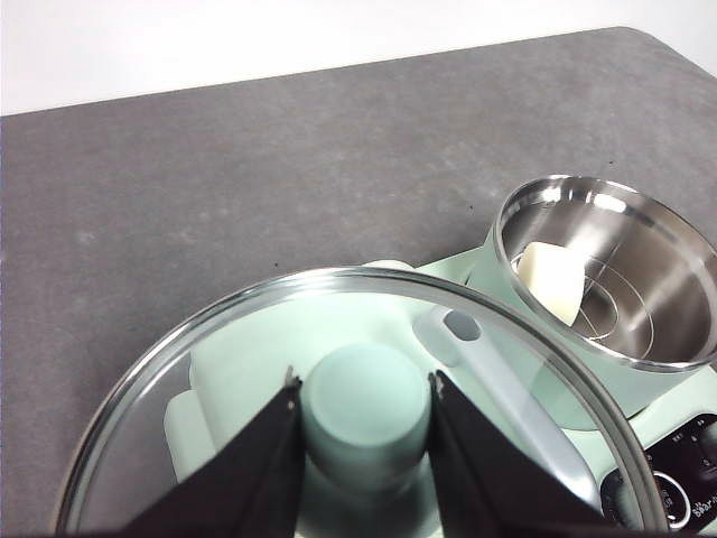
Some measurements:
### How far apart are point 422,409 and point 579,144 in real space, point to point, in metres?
0.643

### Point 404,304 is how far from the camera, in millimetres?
196

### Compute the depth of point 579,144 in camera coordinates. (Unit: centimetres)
65.7

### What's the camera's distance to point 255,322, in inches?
7.1

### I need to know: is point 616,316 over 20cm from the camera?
yes

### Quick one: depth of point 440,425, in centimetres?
9.7

